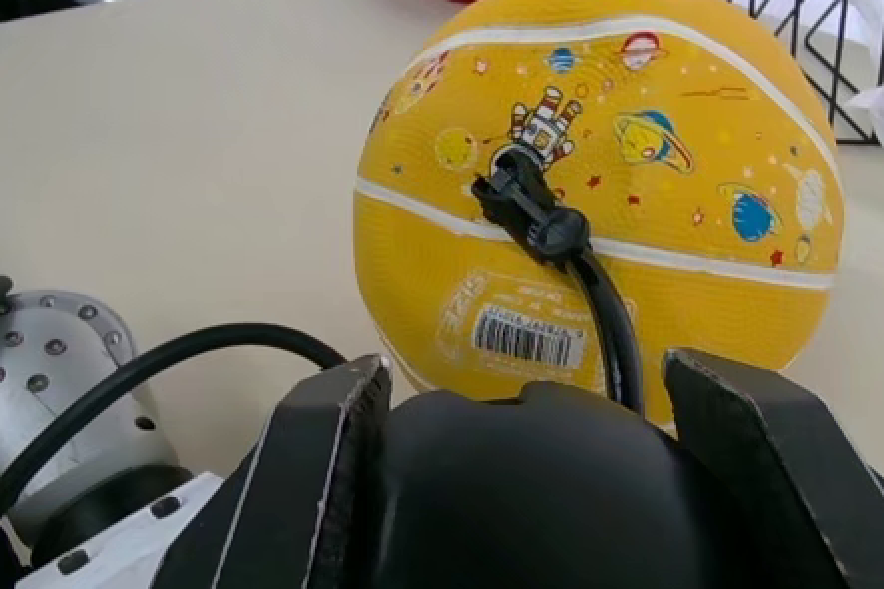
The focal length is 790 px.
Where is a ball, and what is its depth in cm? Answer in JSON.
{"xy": [671, 118], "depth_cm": 20.2}
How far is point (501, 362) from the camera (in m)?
0.217
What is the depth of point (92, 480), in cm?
20.2
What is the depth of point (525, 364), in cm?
21.3
